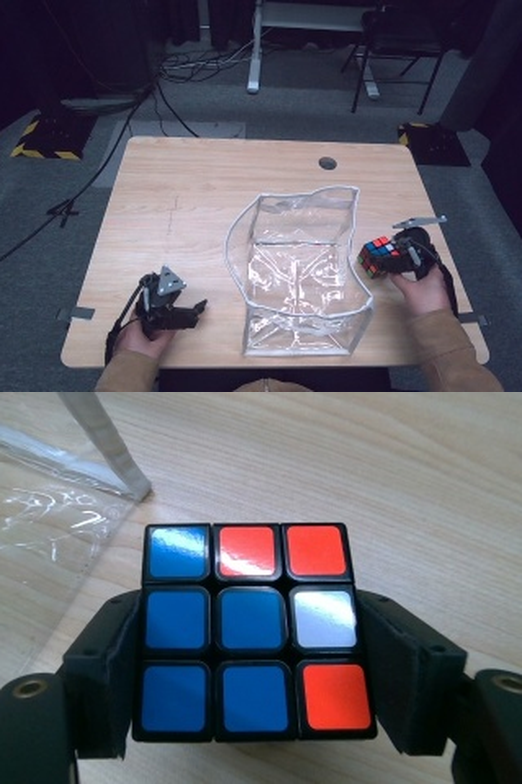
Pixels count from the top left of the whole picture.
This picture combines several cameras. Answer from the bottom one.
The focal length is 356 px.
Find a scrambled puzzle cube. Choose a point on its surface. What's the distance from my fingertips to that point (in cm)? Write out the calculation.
Where the fingertips would meet: at (242, 608), depth ≈ 11.2 cm
Scrambled puzzle cube: at (248, 632), depth ≈ 8.8 cm
Ahead = object depth - fingertip depth = 8.8 - 11.2 = -2.4 cm
Right of the fingertips ≈ 0.0 cm
Down from the fingertips ≈ 0.5 cm
Straight-line distance = √(ahead² + right² + down²) = √((-2.4)² + 0.0² + 0.5²) = 2.5 cm
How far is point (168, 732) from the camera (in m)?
0.080
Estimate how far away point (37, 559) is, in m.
0.167
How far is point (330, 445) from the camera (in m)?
0.181
